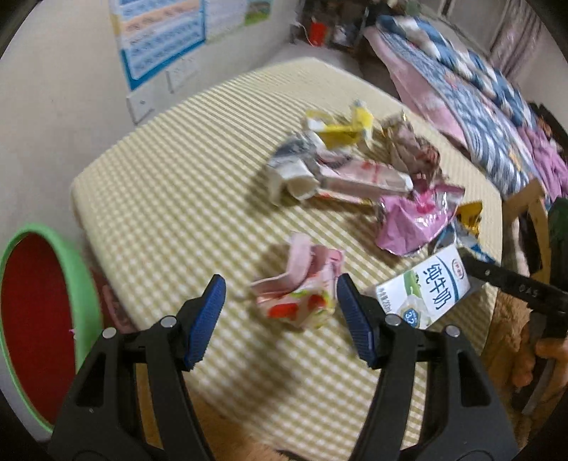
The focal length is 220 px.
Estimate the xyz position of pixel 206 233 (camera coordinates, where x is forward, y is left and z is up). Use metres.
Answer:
(0.181, 0.066, -0.009)

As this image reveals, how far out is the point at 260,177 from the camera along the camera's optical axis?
0.709 feet

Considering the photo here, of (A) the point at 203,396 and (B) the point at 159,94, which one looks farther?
(B) the point at 159,94

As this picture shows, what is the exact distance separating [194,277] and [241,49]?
1.18m

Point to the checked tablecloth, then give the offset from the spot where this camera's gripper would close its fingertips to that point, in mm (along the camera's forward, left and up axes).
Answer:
(170, 198), offset (62, 109, 59)

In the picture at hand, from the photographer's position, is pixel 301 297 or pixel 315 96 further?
pixel 315 96

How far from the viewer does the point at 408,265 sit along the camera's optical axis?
0.626 ft

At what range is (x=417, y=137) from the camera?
0.20 metres

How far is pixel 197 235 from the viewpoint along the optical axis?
0.18 m

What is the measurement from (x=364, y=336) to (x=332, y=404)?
0.11 meters

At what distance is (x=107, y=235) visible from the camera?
164 mm

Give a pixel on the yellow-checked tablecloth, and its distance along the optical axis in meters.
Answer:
(198, 198), 0.197 meters

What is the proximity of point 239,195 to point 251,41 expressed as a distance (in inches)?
48.81

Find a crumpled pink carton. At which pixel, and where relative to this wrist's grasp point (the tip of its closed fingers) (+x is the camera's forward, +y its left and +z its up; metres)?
(301,287), offset (0.006, -0.013, -0.006)

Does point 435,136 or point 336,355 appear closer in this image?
point 336,355

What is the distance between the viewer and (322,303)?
0.434 ft

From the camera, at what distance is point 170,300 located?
15.0 cm

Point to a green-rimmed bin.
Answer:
(76, 284)

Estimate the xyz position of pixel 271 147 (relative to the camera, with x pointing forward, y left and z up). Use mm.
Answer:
(238, 13, 86)

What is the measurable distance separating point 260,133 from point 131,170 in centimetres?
15.9

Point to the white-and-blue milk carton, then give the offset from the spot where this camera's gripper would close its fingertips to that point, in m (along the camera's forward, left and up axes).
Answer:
[427,289], offset (0.009, -0.115, -0.018)

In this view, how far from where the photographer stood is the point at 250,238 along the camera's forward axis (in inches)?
7.26
